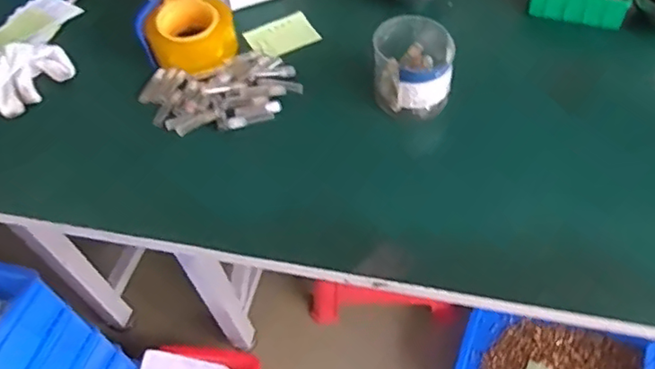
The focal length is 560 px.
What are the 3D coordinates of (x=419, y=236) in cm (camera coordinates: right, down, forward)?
(19.5, 10.7, 116.4)

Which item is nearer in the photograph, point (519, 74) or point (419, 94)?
point (419, 94)

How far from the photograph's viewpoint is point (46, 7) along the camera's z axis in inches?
33.99

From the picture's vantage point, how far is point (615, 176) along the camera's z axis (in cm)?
104.2

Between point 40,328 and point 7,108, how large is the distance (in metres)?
0.338

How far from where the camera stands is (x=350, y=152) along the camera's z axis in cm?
111.7

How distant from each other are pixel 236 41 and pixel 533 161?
2.101 ft

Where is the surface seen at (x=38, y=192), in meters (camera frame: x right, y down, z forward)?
(-0.399, 0.008, 0.862)

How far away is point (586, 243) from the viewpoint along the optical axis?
1.060 metres

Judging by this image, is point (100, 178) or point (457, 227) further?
point (457, 227)

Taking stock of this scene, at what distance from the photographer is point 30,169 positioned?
2.746ft

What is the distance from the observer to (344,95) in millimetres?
1030

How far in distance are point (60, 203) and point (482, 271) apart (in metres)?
0.761

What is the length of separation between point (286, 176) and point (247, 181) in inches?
2.79

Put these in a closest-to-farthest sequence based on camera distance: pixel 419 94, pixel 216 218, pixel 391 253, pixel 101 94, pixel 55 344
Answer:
pixel 419 94
pixel 101 94
pixel 55 344
pixel 216 218
pixel 391 253

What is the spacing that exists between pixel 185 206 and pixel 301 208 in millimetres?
212

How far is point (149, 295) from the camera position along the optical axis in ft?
4.186

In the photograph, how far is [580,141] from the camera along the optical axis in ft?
3.493

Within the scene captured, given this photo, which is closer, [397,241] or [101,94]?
[101,94]

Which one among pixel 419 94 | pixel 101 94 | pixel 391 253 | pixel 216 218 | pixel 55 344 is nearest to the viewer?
pixel 419 94

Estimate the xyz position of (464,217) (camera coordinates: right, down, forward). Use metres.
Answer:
(0.288, 0.068, 1.152)

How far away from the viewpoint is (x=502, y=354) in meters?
1.191

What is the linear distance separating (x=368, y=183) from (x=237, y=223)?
10.61 inches
